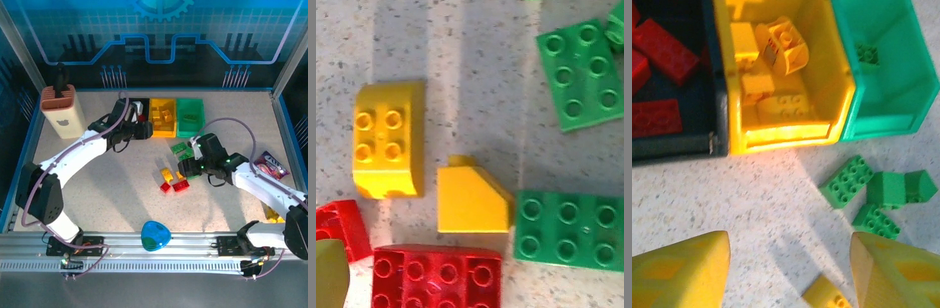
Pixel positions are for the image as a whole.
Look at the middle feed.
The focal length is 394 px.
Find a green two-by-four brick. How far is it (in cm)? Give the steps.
Location: (588, 228)
Edge pixels: (584, 267), (590, 194)
Apparent size = sqrt((590 - 584)**2 + (267 - 194)**2) = 73 px
Real size ~ 3.1 cm
Distance = focal length * real size / apparent size = 394 * 3.1 / 73 = 16.7 cm
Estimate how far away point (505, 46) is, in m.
0.213
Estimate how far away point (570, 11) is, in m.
0.209
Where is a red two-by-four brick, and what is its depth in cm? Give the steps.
Location: (436, 282)
Edge pixels: (373, 280), (500, 289)
Apparent size = sqrt((500 - 373)**2 + (289 - 280)**2) = 127 px
Real size ~ 6.2 cm
Distance = focal length * real size / apparent size = 394 * 6.2 / 127 = 19.2 cm
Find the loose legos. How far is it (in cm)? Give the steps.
Location: (582, 74)
Edge pixels: (568, 26), (596, 123)
Apparent size = sqrt((596 - 568)**2 + (123 - 26)**2) = 101 px
Real size ~ 4.8 cm
Distance = focal length * real size / apparent size = 394 * 4.8 / 101 = 18.7 cm
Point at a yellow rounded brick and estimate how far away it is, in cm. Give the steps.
Location: (390, 137)
Edge pixels: (387, 198), (389, 81)
Apparent size = sqrt((389 - 387)**2 + (198 - 81)**2) = 117 px
Real size ~ 6.1 cm
Distance = focal length * real size / apparent size = 394 * 6.1 / 117 = 20.5 cm
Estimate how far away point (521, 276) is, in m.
0.193
